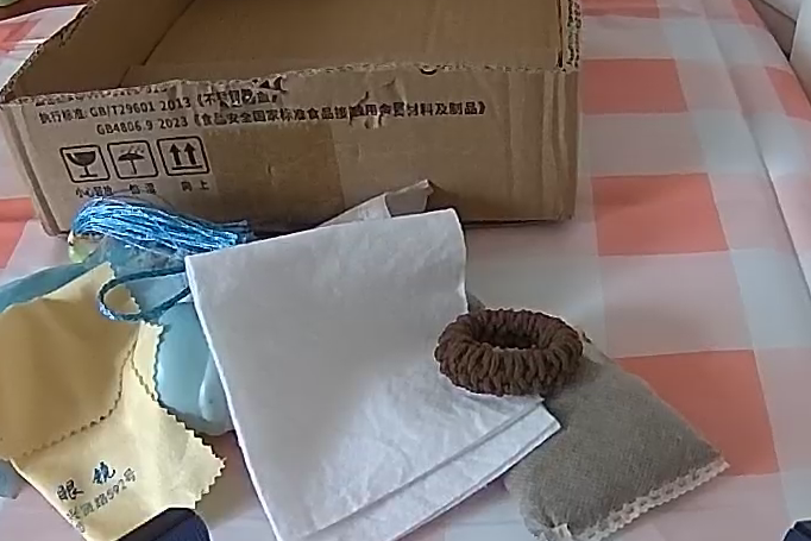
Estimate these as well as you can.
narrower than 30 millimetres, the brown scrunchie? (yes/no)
No
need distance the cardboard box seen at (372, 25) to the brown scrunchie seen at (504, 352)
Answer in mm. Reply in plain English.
The vector from the cardboard box seen at (372, 25) to the brown scrunchie seen at (504, 352) has a length of 287 millimetres.
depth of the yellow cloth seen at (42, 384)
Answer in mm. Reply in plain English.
The yellow cloth seen at (42, 384) lies at roughly 285 millimetres from the camera.
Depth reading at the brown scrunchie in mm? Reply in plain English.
The depth at the brown scrunchie is 287 millimetres.
